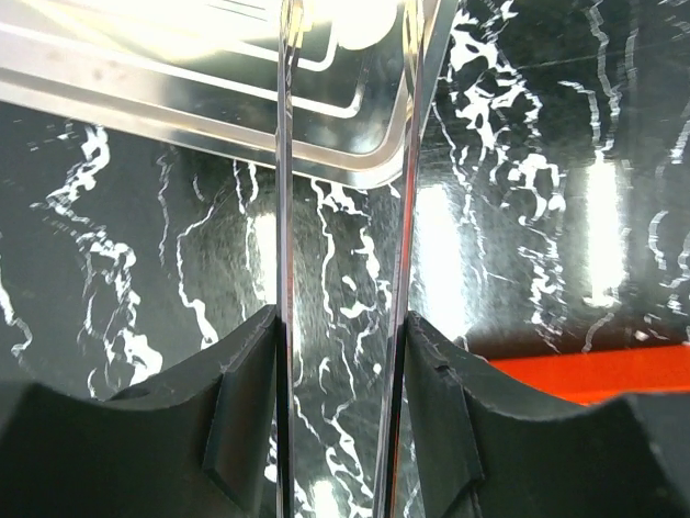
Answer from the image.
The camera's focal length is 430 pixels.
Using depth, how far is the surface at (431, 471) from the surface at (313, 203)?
0.208 metres
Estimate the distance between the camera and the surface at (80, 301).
0.306 metres
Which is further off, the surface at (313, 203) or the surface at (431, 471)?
The surface at (313, 203)
